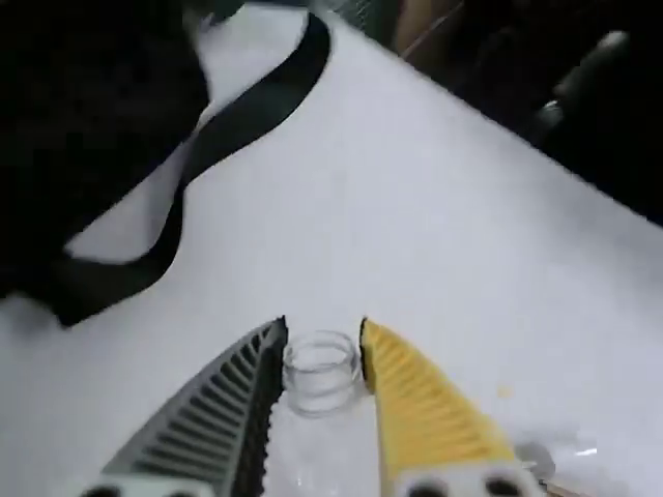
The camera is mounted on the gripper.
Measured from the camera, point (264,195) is 0.382 m away.
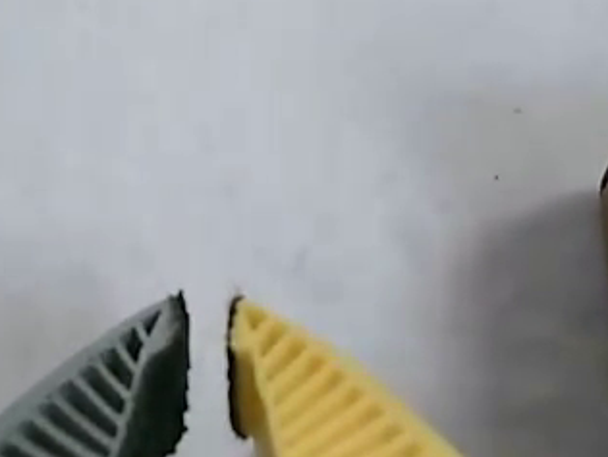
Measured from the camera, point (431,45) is 0.236 m away.
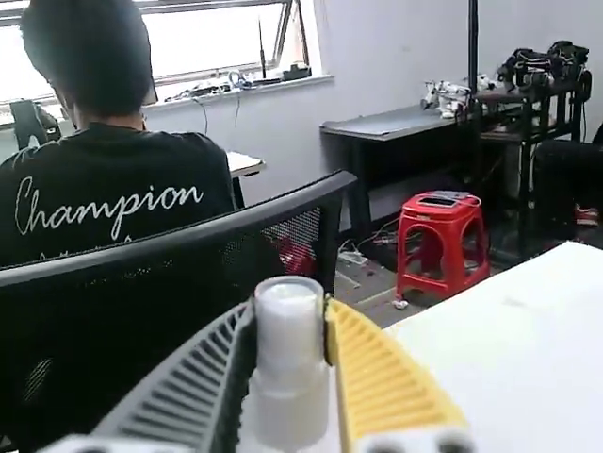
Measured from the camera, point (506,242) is 2.149 m away.
